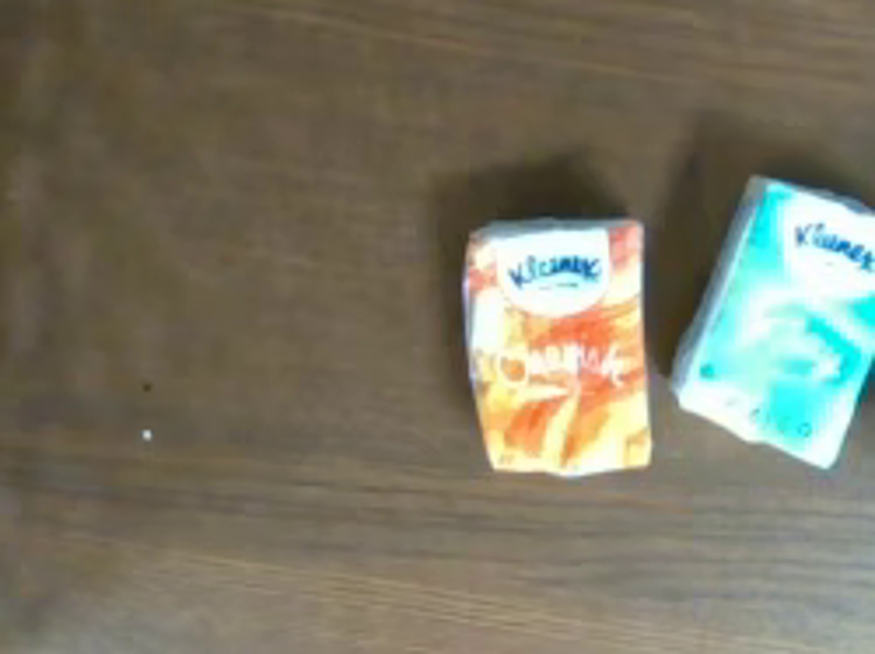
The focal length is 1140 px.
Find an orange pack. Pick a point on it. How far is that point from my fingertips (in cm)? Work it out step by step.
Where the fingertips would meet: at (462, 625), depth ≈ 9.5 cm
Orange pack: at (551, 285), depth ≈ 34.6 cm
Ahead = object depth − fingertip depth = 34.6 − 9.5 = 25.1 cm
Right of the fingertips ≈ 2.4 cm
Down from the fingertips ≈ -1.5 cm
Distance = √(ahead² + right² + down²) = √(25.1² + 2.4² + (-1.5)²) = 25.3 cm
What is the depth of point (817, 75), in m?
0.364
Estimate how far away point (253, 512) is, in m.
0.381
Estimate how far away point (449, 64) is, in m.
0.370
